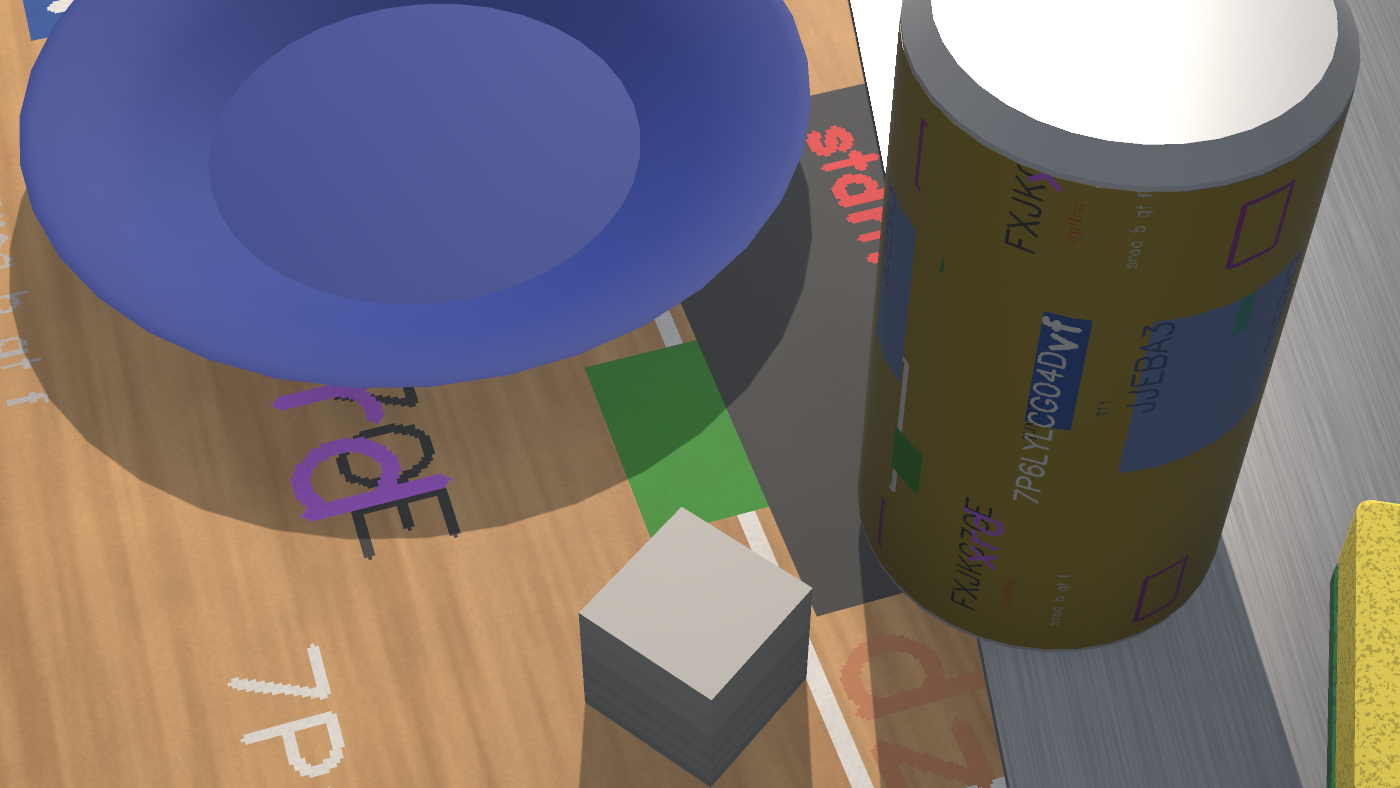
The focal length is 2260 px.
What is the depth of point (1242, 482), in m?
0.423
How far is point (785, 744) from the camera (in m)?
0.389
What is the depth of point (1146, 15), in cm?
32.3
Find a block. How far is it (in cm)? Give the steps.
Pixel: (695, 645)
Edge pixels: (632, 734), (755, 553)
Size in pixels = √((755 - 632)² + (734 - 553)²) = 219 px
Actual size ≈ 3.8 cm
Distance = focal length · actual size / size in pixels = 2260 · 3.8 / 219 = 39.2 cm
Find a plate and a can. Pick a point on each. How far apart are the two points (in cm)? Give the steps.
Plate: at (408, 172), depth ≈ 47.3 cm
Can: at (1085, 296), depth ≈ 32.4 cm
Difference across the image ≈ 12.1 cm
Depth difference = 47.3 - 32.4 = 14.9 cm
Distance = √(difference across the image² + depth difference²) = √(12.1² + 14.9²) = 19.2 cm
